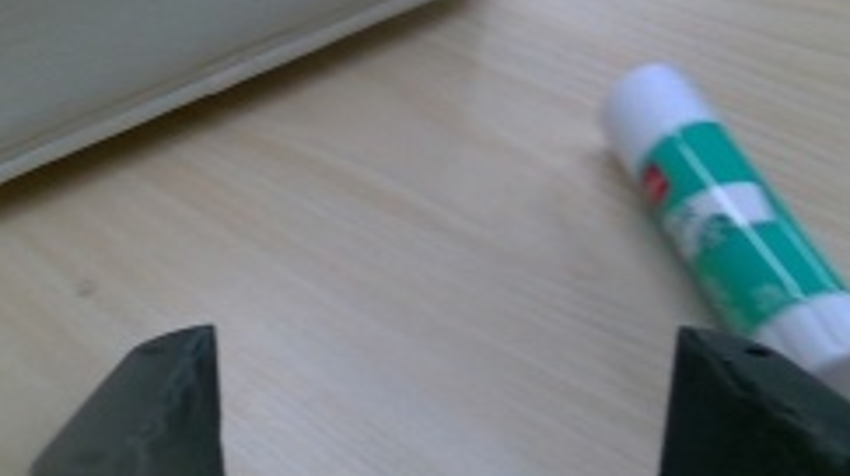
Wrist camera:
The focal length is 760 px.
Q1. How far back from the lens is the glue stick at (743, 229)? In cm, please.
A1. Estimated at 17.1 cm.

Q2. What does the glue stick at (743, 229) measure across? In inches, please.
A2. Roughly 1.0 in.

